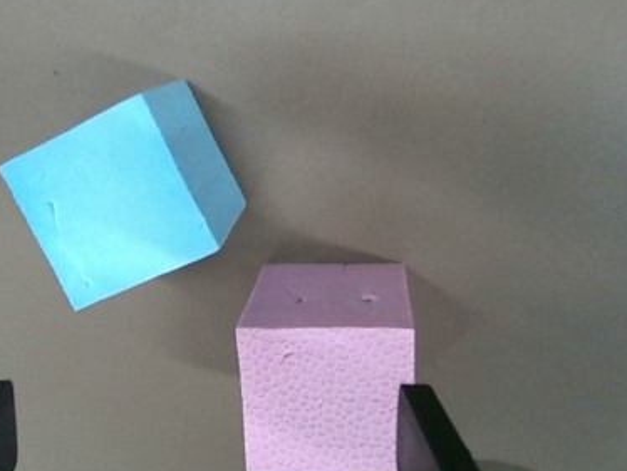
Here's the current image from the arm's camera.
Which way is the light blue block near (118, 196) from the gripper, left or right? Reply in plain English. For the light blue block near (118, 196), it's left.
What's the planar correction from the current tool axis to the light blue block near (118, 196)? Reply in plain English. The gripper should go 3 centimeters to the left and 5 centimeters up.
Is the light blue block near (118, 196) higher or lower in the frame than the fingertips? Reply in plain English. In the frame, the light blue block near (118, 196) appears higher than the fingertips.
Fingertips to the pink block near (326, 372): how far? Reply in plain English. My estimate: 7 centimeters.
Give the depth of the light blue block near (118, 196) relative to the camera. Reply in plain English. 22 centimeters or so.
